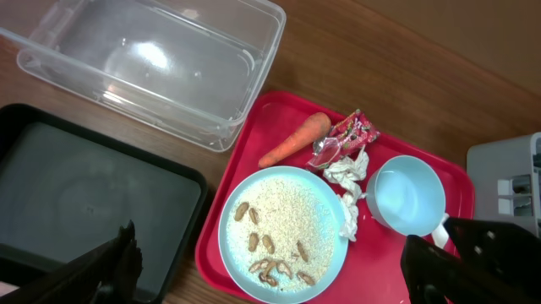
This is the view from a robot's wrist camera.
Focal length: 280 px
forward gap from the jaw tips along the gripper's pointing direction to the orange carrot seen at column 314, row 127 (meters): 0.316
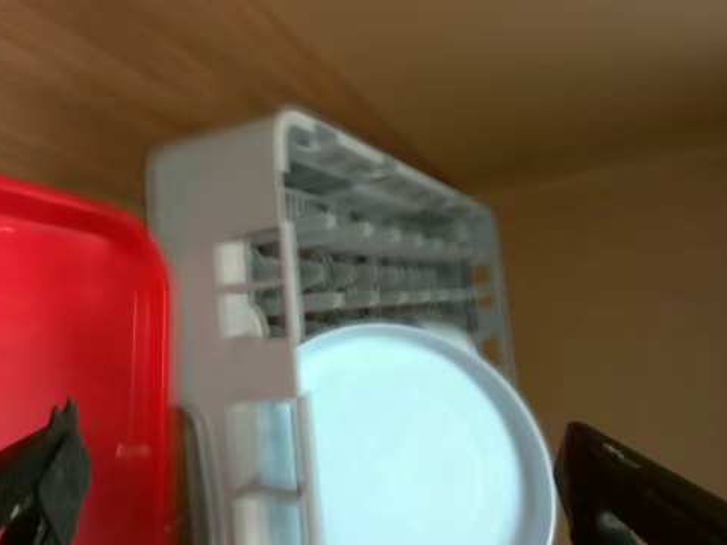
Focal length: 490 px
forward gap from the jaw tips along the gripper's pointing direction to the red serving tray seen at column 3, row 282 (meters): 0.143
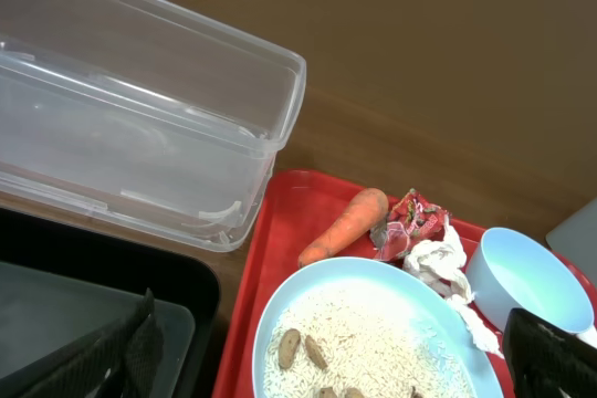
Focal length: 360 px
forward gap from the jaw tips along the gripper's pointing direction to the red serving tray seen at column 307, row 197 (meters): 0.268
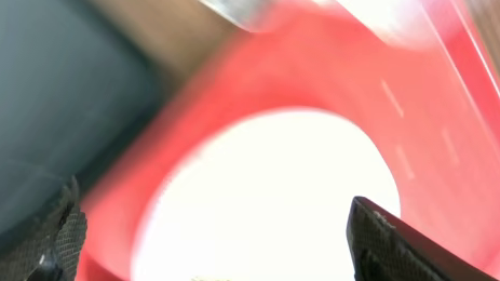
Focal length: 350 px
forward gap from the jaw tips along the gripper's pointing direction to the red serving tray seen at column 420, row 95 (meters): 0.169
